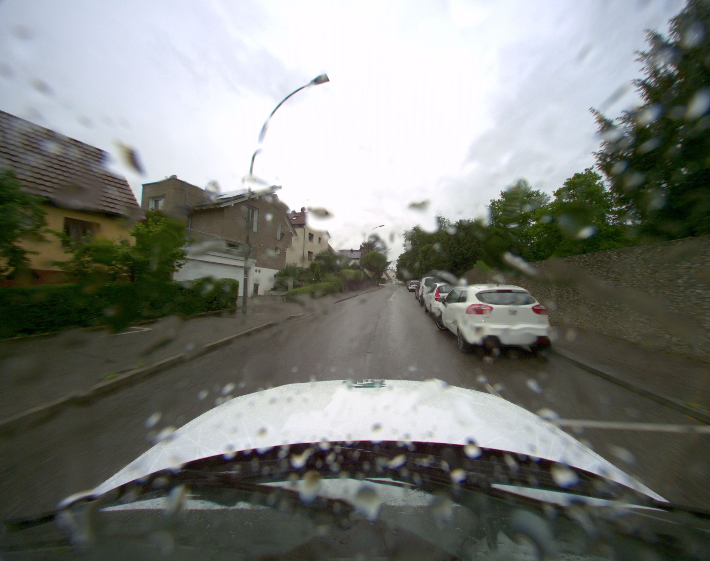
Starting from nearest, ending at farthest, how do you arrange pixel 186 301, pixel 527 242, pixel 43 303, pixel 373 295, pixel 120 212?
pixel 43 303, pixel 186 301, pixel 120 212, pixel 373 295, pixel 527 242

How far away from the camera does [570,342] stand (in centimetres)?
624

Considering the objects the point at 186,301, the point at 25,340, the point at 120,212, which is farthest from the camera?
the point at 120,212

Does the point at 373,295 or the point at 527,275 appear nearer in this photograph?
the point at 527,275

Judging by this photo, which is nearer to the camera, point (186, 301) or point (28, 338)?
point (28, 338)

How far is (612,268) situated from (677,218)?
1728 mm

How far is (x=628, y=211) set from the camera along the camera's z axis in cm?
773

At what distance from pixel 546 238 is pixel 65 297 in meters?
29.4

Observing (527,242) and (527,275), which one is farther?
(527,242)

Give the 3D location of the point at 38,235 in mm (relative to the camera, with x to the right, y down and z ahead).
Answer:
(-8188, -1098, 6759)

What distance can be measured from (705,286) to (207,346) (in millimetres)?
9609

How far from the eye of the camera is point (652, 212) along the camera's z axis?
6.75 meters

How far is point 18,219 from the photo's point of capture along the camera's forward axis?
5.37 m

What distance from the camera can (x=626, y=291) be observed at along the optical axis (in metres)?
6.32

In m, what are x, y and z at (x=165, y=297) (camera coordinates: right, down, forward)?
(-6.99, 0.66, 9.55)

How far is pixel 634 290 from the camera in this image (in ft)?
19.9

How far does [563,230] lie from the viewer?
2428 centimetres

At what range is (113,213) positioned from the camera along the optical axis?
10.9 metres

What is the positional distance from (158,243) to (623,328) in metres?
13.7

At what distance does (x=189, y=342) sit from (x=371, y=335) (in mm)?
4527

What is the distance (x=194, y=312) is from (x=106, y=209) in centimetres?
551

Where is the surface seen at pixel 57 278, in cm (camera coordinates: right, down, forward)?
(-1104, 0, 970)

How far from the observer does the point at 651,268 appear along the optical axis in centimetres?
572
